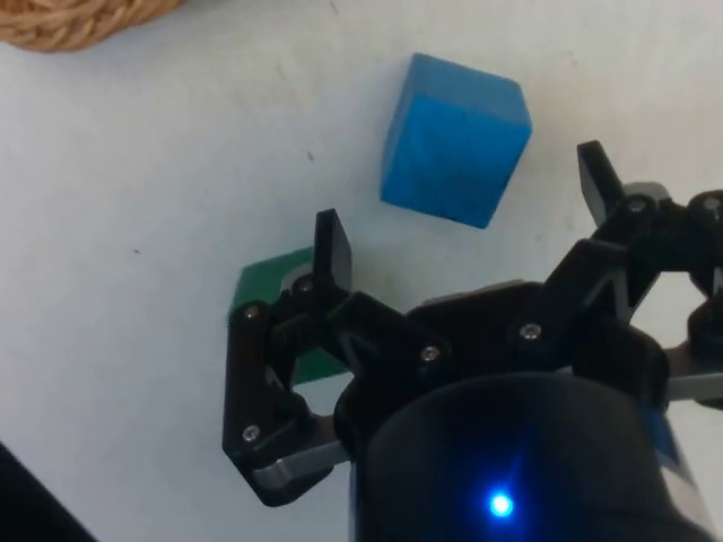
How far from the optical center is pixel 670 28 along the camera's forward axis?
0.953 ft

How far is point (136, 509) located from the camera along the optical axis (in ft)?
1.683

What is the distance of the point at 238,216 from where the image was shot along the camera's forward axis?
355 millimetres

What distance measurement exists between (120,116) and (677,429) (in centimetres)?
36.6

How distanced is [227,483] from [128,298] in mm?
170

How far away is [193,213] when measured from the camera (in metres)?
0.356

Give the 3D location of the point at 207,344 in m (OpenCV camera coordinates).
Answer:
(-0.093, 0.037, 0.410)

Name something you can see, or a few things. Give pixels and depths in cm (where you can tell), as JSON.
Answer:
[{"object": "blue block", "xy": [454, 140], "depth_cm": 27.0}, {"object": "green block", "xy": [272, 296]}]

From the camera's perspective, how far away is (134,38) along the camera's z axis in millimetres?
304

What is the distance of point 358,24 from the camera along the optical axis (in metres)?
0.295

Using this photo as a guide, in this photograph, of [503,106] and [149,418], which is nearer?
[503,106]

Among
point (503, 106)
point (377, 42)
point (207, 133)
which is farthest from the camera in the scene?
point (207, 133)

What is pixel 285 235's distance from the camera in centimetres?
36.1

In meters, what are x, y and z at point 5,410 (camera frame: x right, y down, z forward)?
(-0.235, 0.083, 0.455)

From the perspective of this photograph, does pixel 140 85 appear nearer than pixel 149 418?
Yes

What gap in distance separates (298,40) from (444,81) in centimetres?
6.9

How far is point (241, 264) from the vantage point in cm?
37.4

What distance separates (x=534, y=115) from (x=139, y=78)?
18.1cm
